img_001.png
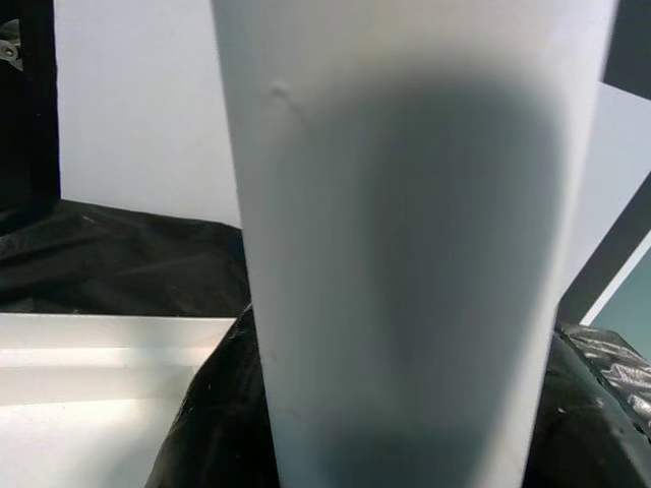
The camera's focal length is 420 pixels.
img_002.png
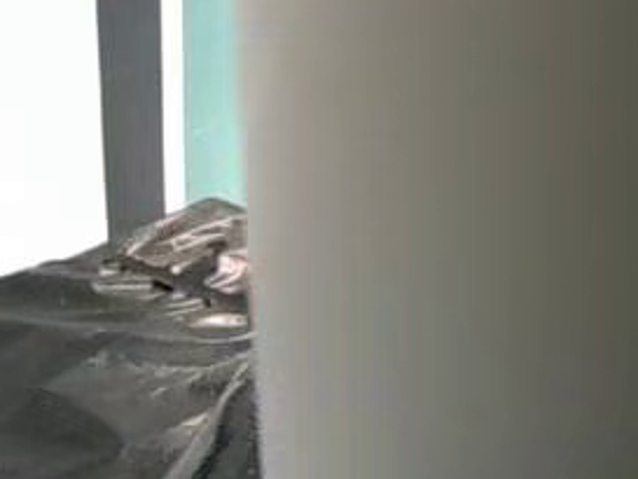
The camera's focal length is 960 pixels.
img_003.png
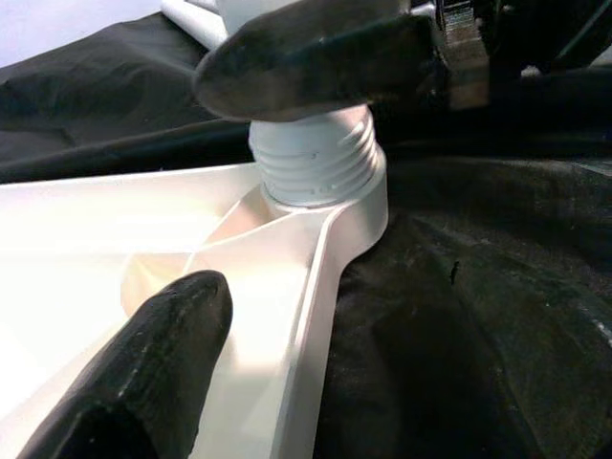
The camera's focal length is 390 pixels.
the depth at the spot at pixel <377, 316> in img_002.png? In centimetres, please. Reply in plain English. The spot at pixel <377, 316> in img_002.png sits 4.6 centimetres from the camera.
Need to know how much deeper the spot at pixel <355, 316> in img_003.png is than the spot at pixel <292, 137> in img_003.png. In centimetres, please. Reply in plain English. From the camera, the spot at pixel <355, 316> in img_003.png is more distant than the spot at pixel <292, 137> in img_003.png by 2.2 centimetres.
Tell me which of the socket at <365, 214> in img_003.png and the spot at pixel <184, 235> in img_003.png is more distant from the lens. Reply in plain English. Comparing the spot at pixel <184, 235> in img_003.png and the socket at <365, 214> in img_003.png, the more distant object is the spot at pixel <184, 235> in img_003.png.
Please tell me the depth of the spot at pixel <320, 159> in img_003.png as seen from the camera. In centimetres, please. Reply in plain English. From where the picture was taken, the spot at pixel <320, 159> in img_003.png is about 13.6 centimetres away.
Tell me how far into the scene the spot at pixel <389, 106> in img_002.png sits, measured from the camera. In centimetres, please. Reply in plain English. The spot at pixel <389, 106> in img_002.png appears at a camera distance of 3.9 centimetres.
